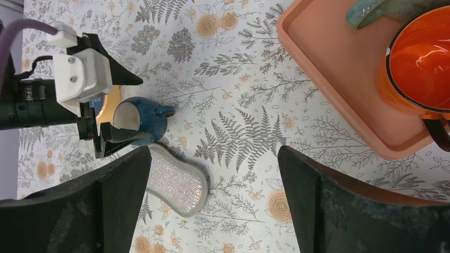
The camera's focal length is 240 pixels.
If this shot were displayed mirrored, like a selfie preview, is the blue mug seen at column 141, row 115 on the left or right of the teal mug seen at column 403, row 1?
Right.

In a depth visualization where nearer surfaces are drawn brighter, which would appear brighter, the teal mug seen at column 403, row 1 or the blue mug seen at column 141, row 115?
The teal mug.

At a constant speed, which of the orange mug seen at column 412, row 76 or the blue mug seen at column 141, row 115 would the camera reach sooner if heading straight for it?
The orange mug.

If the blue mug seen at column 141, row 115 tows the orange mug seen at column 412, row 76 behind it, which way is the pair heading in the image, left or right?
Left.

